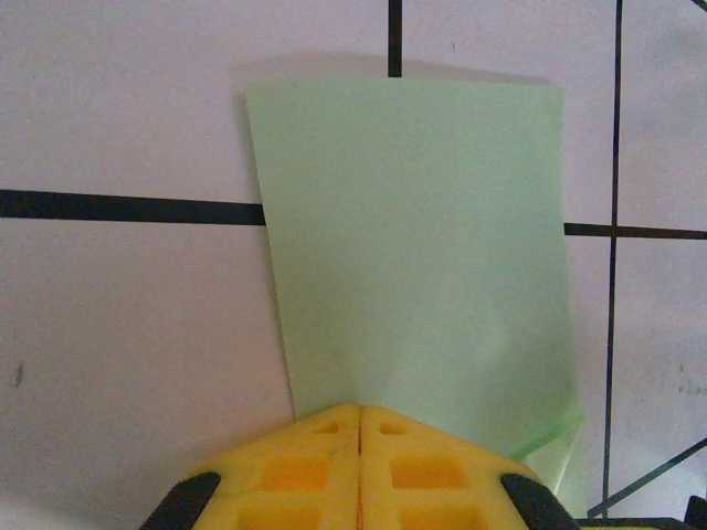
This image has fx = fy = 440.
1. Is the separation between the mint-green paper near (411, 192) and the tool tip below 10 cm?
yes
